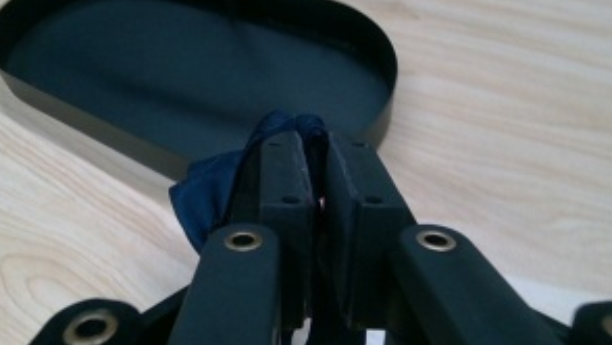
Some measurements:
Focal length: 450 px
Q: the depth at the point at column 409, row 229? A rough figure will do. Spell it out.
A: Eight centimetres
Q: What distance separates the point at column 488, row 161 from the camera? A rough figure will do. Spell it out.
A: Twenty-five centimetres
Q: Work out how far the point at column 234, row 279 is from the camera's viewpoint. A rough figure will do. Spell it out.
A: Six centimetres
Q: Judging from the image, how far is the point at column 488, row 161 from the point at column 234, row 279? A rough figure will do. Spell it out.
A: Twenty-one centimetres
